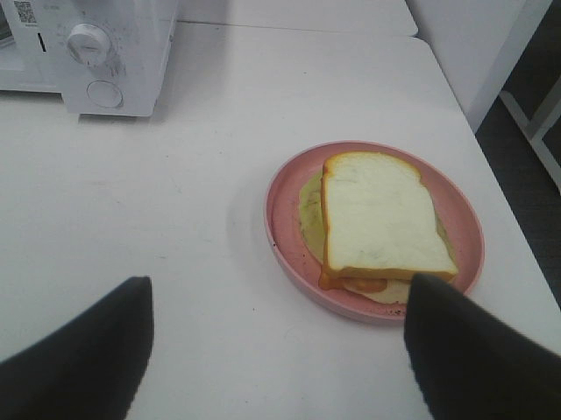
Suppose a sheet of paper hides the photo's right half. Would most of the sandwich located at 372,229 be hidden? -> Yes
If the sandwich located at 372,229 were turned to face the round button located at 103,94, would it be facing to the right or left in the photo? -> Left
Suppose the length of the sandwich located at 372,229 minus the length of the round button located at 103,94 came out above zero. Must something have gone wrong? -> No
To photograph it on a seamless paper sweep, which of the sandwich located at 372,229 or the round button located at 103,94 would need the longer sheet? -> The sandwich
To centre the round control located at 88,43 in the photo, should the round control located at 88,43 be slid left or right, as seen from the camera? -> Right
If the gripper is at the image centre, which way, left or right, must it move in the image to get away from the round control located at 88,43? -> Right
